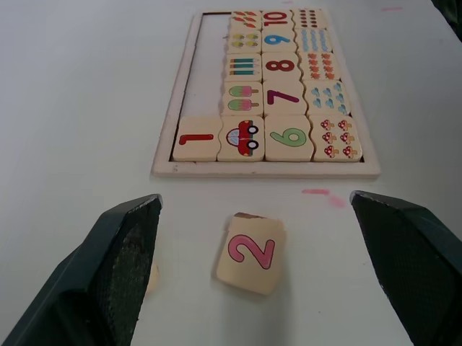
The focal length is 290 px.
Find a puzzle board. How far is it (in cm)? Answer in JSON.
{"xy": [273, 111], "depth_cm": 18.7}
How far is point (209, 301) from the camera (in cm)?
12.3
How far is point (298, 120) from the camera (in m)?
0.180
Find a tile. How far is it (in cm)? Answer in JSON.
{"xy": [249, 266], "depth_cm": 13.0}
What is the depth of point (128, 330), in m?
0.070
